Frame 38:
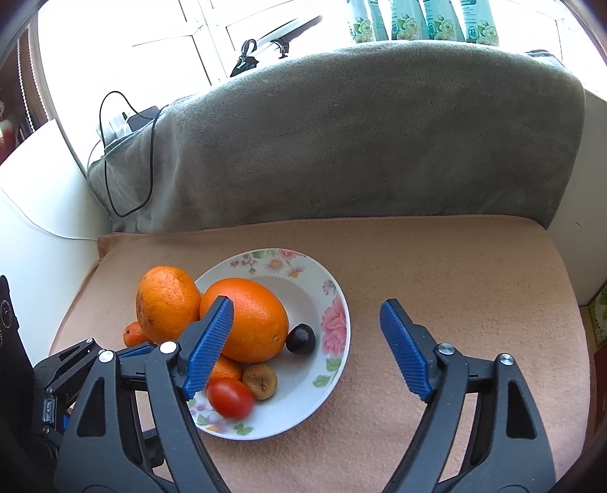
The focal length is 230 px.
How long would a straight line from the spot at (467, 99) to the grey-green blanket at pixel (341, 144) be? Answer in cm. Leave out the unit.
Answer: 12.0
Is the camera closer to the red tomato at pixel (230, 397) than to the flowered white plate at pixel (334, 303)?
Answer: Yes.
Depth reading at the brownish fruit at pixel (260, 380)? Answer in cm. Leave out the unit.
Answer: 14.2
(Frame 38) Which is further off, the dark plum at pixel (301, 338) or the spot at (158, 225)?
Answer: spot at (158, 225)
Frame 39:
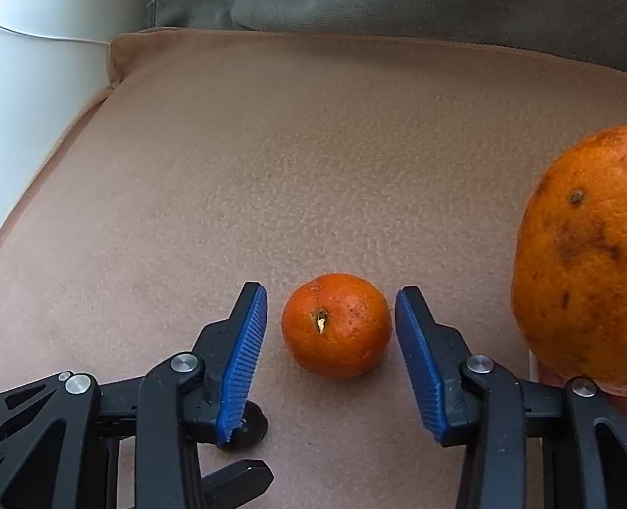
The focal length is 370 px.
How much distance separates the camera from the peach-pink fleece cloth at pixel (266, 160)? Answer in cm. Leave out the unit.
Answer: 20.7
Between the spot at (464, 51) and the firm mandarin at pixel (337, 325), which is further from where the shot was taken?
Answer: spot at (464, 51)
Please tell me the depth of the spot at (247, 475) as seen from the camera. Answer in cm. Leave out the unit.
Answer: 9.9
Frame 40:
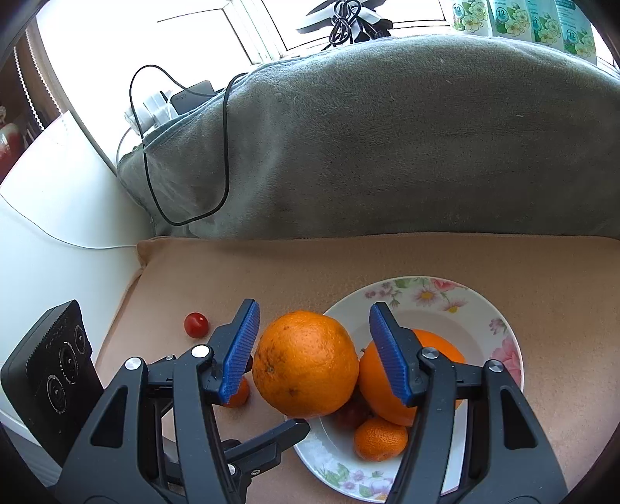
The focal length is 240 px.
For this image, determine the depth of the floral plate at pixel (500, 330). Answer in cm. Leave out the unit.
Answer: 12.3
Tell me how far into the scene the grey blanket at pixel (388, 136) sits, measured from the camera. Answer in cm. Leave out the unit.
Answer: 14.4
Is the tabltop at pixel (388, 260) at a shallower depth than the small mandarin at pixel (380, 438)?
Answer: No.
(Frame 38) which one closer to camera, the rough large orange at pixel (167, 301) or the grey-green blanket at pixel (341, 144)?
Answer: rough large orange
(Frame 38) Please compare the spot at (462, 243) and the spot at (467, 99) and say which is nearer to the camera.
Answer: spot at (467, 99)
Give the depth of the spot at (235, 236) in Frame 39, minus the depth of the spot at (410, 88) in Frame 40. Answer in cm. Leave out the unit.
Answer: 7.7
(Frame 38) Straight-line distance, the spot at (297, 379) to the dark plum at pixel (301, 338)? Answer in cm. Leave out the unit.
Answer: 3.2
